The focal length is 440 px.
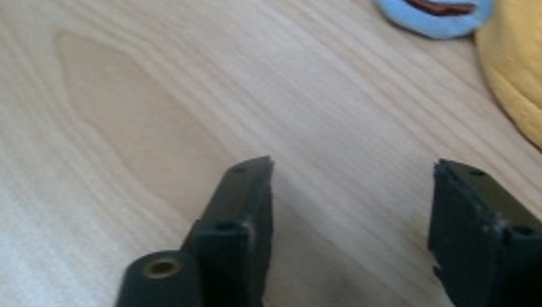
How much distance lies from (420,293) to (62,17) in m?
0.14

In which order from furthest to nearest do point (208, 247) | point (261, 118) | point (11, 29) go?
point (11, 29)
point (261, 118)
point (208, 247)

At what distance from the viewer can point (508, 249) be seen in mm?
64

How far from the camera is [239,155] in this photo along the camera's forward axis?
0.400 feet

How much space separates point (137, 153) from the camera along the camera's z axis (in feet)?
0.41

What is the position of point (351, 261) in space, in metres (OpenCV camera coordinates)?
(0.020, 0.027, 0.106)

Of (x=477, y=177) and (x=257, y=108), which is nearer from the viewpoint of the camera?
(x=477, y=177)

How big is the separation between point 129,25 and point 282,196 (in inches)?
2.98

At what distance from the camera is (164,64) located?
0.14 m

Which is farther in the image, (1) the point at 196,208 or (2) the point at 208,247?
(1) the point at 196,208

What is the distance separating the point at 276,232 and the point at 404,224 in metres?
0.03

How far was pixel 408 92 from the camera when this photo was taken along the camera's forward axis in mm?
128

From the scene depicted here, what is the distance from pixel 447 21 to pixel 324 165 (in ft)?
0.19

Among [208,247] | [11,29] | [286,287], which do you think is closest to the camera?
[208,247]

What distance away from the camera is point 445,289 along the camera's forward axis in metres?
0.10

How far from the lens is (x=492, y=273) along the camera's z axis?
0.07 meters

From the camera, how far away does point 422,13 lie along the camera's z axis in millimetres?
132

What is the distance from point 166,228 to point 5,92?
0.07 metres

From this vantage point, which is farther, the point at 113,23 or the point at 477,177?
the point at 113,23

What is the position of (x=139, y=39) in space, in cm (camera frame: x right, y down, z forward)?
(-4.0, -3.5, 14.3)

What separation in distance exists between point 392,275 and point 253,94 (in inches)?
2.51

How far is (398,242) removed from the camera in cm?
10.8

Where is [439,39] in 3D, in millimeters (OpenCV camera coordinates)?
(53, -36, 137)
